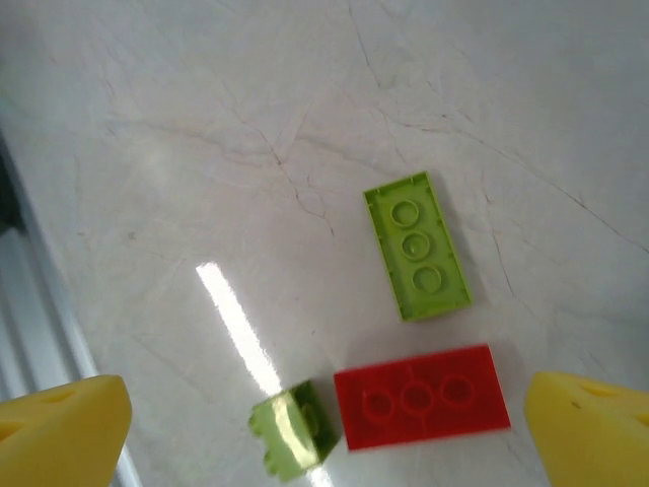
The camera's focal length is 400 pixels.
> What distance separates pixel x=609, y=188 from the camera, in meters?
0.175 meters
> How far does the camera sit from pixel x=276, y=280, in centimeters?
20.6 centimeters
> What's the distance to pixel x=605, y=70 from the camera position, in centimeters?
18.5 centimeters
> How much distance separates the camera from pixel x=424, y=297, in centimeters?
17.3 centimeters
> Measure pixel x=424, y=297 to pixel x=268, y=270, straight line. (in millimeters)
81 millimeters
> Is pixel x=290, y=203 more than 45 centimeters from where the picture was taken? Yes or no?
no
